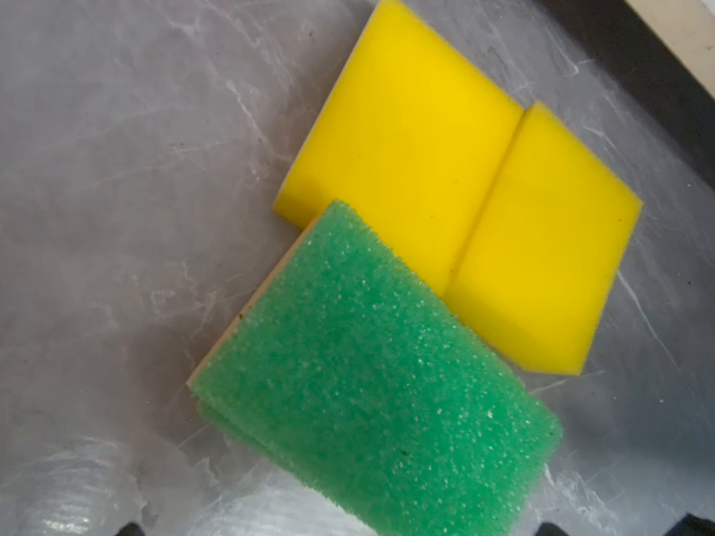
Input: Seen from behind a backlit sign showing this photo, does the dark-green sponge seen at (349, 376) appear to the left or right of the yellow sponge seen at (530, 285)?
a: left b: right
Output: b
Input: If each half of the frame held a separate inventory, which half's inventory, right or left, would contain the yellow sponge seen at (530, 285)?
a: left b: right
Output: b
